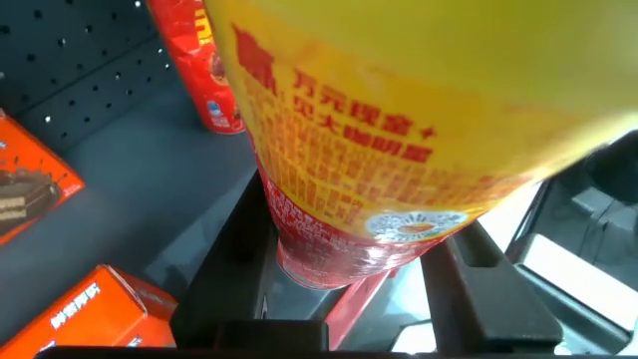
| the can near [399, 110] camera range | 3.6 centimetres |
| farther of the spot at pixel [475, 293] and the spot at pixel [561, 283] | The spot at pixel [561, 283] |
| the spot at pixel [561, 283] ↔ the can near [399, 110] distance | 45.4 centimetres |
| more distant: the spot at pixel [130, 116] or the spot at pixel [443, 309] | The spot at pixel [130, 116] |
